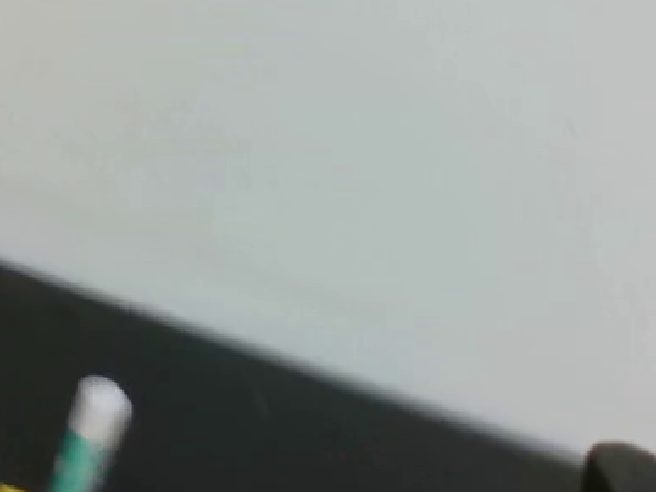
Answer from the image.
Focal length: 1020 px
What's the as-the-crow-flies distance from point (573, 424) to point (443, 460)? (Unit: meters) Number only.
0.122
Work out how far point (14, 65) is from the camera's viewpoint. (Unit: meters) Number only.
0.645
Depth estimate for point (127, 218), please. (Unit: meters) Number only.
0.686
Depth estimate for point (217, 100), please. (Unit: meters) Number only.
0.646
